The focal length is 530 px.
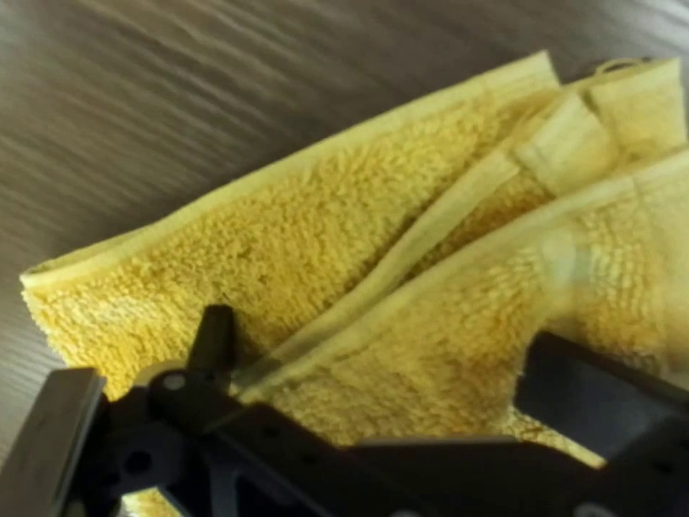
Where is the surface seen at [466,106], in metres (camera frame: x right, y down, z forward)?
(0.028, -0.035, 0.123)

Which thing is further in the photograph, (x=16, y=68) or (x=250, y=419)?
(x=16, y=68)

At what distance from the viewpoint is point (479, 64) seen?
0.402 ft

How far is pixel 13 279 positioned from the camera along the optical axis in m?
0.155

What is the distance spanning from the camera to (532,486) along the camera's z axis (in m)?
0.087

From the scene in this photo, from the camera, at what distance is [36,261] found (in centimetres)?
15.1

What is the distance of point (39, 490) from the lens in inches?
2.99

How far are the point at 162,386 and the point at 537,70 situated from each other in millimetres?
106

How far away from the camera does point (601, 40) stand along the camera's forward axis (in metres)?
0.119

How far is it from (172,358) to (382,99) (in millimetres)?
90

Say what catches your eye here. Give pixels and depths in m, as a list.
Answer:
- towel [287, 238]: 0.135 m

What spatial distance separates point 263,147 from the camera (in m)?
0.133

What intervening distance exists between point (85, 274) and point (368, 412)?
86 millimetres

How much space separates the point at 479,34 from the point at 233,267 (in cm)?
8.1

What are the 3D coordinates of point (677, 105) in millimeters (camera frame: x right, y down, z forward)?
(71, -32, 119)

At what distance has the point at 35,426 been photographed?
0.091 m

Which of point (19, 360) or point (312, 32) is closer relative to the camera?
point (312, 32)
